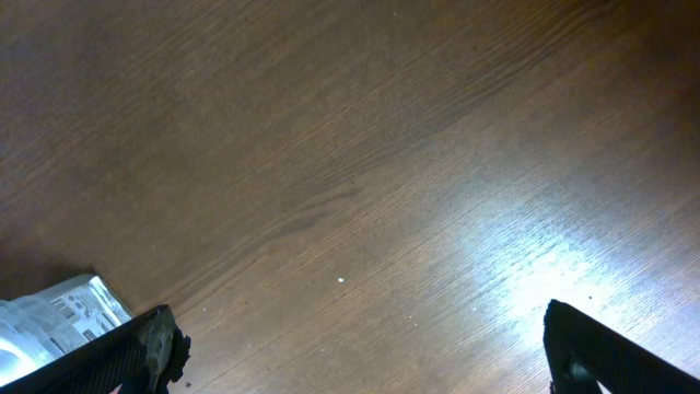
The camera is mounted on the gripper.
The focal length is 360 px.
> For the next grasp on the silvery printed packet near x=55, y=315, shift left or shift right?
left
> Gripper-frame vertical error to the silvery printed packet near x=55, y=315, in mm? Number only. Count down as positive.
116
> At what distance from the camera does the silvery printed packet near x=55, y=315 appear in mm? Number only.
258
